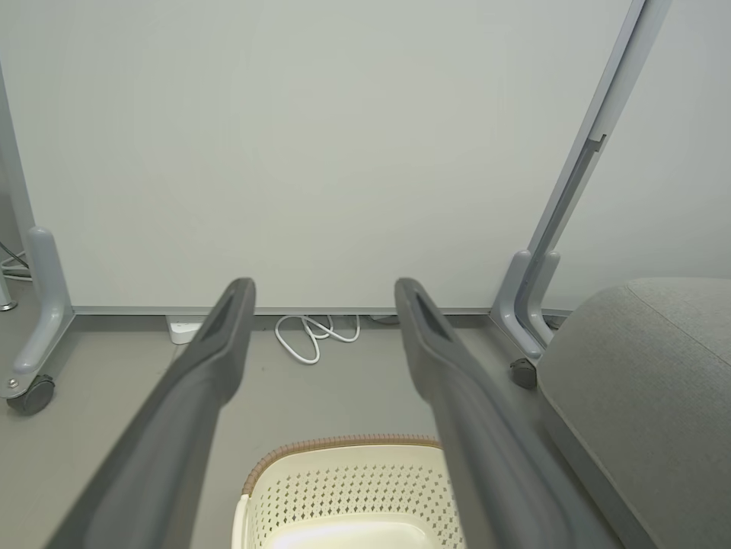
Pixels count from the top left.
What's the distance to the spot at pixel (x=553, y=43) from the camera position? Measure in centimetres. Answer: Depth: 62.3 cm.
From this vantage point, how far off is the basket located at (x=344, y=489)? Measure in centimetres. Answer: The depth is 49.8 cm.
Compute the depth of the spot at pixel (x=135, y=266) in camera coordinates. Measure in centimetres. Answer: 66.1 cm, roughly.
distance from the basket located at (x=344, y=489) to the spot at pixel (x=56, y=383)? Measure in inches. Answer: ~21.3 in
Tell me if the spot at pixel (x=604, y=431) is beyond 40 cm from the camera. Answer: Yes
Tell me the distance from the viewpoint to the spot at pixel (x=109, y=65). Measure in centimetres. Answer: 48.8 cm from the camera.
